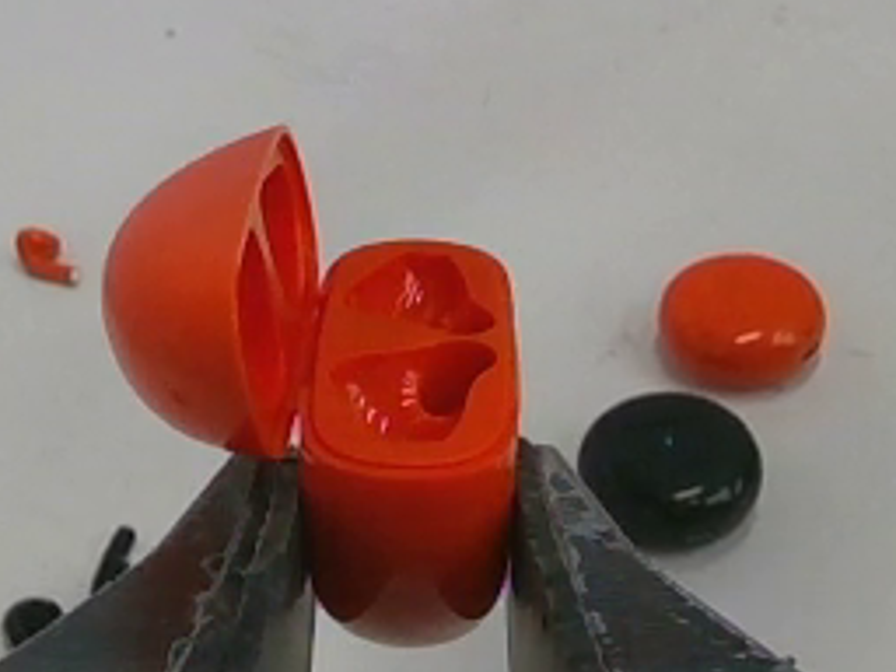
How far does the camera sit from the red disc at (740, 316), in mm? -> It's about 406 mm away.
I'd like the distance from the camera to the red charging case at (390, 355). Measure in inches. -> Around 5.3 in.
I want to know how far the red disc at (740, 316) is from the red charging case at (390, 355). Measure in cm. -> Roughly 28.8 cm.
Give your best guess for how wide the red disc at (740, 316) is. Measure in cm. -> It measures about 4.8 cm.
